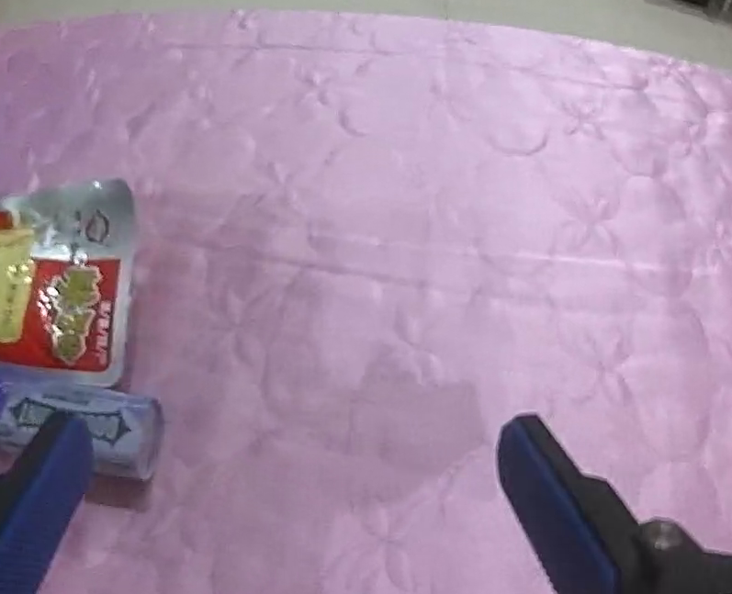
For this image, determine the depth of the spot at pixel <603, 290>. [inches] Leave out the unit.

9.0

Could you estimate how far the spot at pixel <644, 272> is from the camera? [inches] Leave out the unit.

9.3

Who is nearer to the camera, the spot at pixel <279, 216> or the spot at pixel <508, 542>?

spot at pixel <508, 542>

